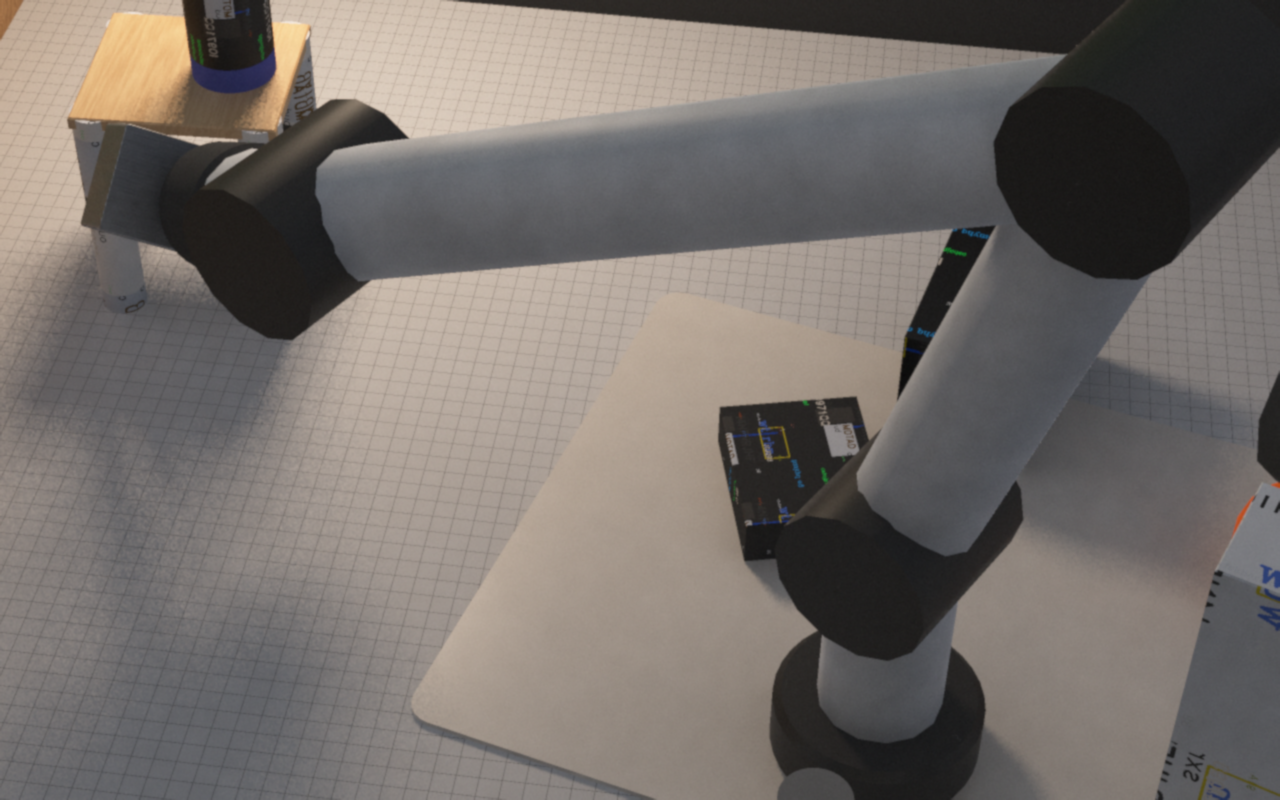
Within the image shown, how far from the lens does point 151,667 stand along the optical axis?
1.185 meters

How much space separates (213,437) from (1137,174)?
64.5cm

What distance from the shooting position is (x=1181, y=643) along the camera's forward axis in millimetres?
1202

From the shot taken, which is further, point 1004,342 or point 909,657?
point 909,657

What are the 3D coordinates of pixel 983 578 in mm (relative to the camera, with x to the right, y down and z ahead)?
(177, 92, 1233)

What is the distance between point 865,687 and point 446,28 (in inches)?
26.51

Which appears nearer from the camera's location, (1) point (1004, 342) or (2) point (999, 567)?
(1) point (1004, 342)

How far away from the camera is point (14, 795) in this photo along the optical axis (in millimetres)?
1126

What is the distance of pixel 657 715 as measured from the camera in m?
1.164

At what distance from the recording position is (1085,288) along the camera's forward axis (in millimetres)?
873

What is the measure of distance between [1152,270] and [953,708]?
1.161 ft

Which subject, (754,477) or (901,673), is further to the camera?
(754,477)

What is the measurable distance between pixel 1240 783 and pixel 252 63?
0.636 metres

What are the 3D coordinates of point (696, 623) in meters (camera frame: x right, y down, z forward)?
(0.028, 0.113, 1.207)

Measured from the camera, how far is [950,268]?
50.81 inches

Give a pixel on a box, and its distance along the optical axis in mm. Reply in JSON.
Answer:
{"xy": [783, 461], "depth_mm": 1255}

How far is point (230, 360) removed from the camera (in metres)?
1.350

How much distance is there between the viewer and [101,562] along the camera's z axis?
1.236 m
